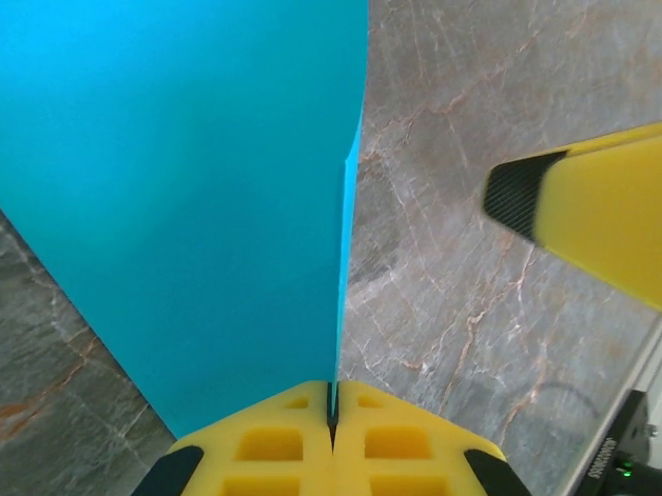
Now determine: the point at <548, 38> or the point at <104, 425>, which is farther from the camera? point at <548, 38>
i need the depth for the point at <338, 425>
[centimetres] 7.0
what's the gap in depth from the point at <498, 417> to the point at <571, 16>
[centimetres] 4.3
